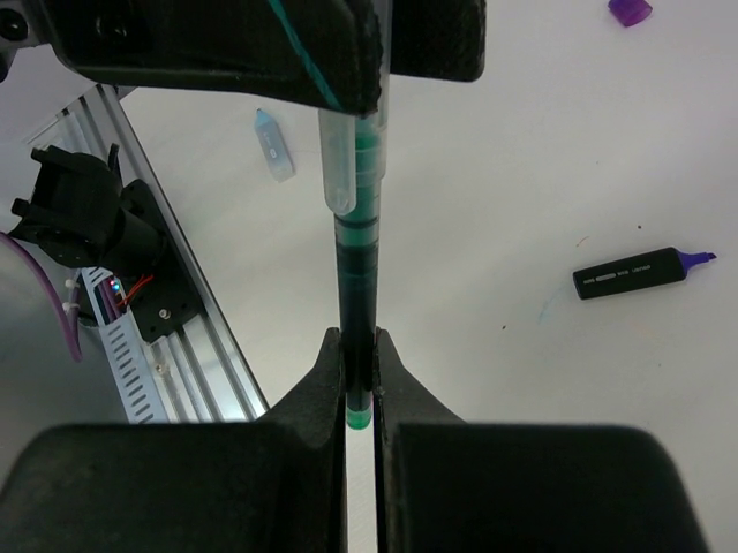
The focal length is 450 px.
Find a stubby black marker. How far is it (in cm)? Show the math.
Location: (664, 265)
Edges: (641, 254), (648, 287)
Apparent size = sqrt((648 - 641)^2 + (287 - 254)^2) = 34 px
True size ≈ 2.6 cm
Depth = focal length * true size / apparent size = 450 * 2.6 / 34 = 34.4 cm
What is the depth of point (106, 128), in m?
0.590
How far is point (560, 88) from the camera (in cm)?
42.5
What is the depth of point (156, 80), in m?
0.084
